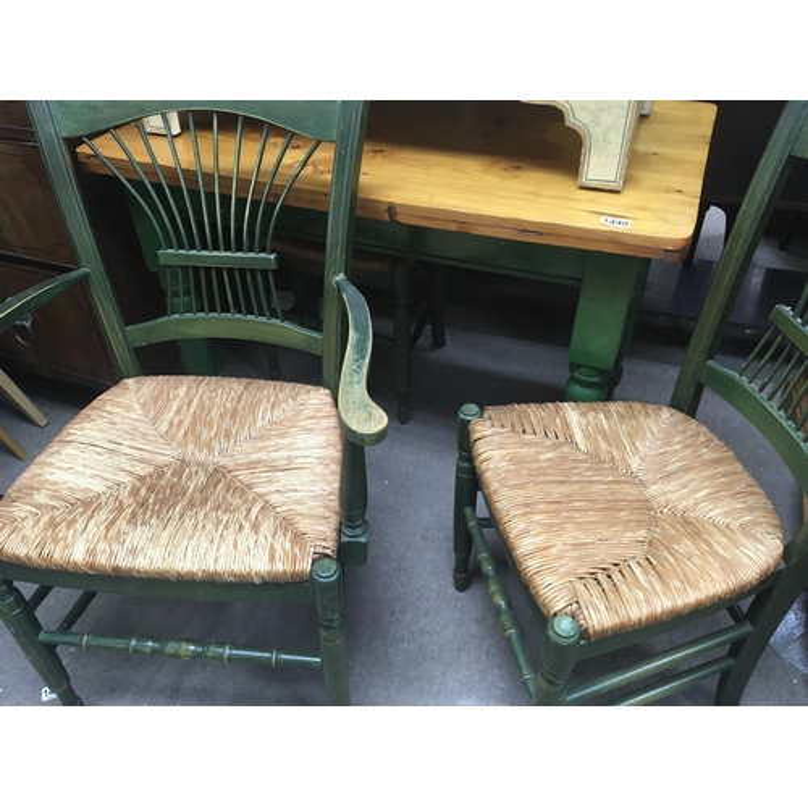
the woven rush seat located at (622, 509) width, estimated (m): 0.45
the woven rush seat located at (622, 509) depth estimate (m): 1.32
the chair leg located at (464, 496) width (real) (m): 0.04
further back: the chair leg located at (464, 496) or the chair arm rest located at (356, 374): chair leg
